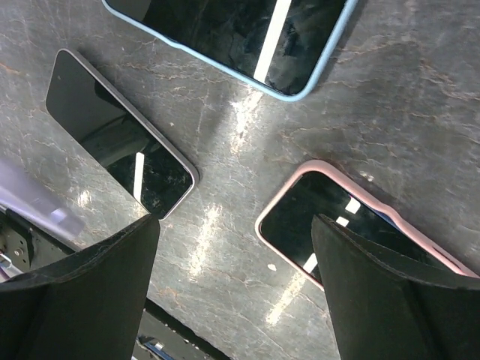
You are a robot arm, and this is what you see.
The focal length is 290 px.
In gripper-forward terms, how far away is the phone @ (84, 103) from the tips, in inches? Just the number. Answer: 4.7
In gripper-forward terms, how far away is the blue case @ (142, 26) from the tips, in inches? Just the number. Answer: 4.4
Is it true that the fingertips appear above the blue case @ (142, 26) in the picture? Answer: no
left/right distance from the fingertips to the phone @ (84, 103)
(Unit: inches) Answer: left 4.7
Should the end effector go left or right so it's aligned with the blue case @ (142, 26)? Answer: left
